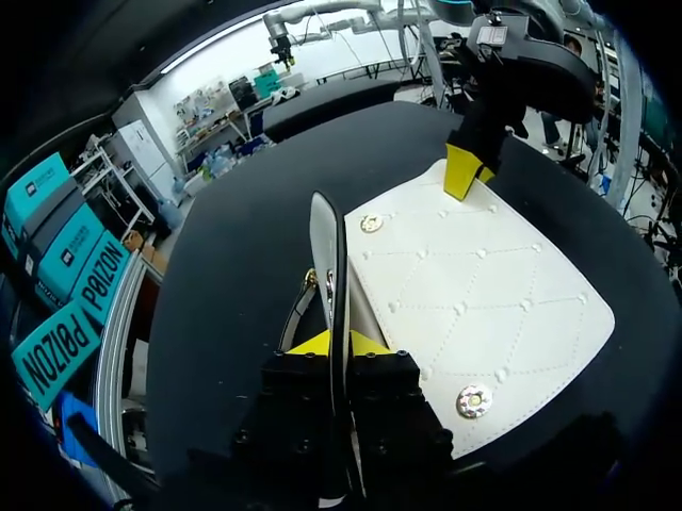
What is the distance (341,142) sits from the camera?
0.444 meters

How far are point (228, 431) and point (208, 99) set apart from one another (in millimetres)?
5435

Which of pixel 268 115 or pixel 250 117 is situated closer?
pixel 268 115

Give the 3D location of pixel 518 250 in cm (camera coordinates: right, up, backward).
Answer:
(12.2, 0.2, -12.0)

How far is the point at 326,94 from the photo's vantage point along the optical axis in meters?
1.058

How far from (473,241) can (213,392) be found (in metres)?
0.270

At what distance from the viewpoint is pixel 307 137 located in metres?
0.545

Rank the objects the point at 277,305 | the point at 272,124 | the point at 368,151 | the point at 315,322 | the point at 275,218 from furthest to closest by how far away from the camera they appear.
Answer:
1. the point at 272,124
2. the point at 368,151
3. the point at 275,218
4. the point at 277,305
5. the point at 315,322

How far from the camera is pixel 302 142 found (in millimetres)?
536

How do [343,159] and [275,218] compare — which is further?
[343,159]

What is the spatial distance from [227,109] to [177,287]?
16.591ft

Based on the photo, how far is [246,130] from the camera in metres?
3.801

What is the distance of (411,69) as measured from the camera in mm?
3499

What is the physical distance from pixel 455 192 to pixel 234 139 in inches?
193.07

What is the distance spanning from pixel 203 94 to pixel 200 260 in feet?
17.104

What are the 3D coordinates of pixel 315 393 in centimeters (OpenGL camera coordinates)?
(-0.9, -5.0, -7.0)

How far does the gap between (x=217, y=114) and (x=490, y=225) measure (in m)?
5.339

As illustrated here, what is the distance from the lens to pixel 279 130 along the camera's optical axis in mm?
884

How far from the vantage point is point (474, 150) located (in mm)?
133

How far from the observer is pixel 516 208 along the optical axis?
19.8cm

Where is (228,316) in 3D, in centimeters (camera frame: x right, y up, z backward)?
(-12.8, -7.3, -22.9)

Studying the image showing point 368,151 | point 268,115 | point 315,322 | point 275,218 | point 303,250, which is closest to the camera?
point 315,322
